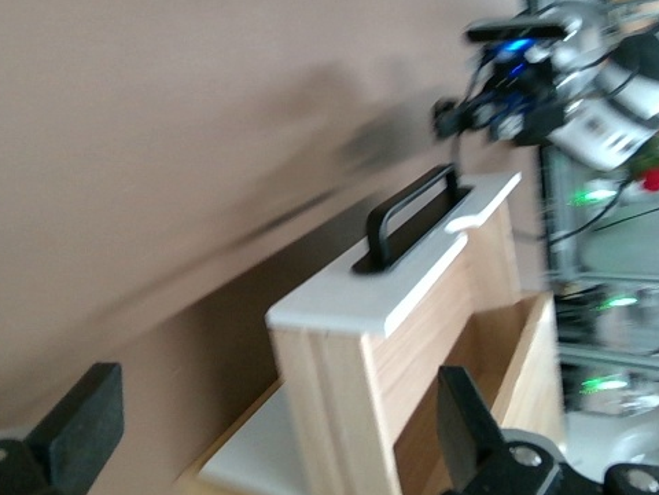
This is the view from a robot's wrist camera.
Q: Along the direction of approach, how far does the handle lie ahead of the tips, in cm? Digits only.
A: 19.1
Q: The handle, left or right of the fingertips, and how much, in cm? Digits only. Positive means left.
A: -5.5
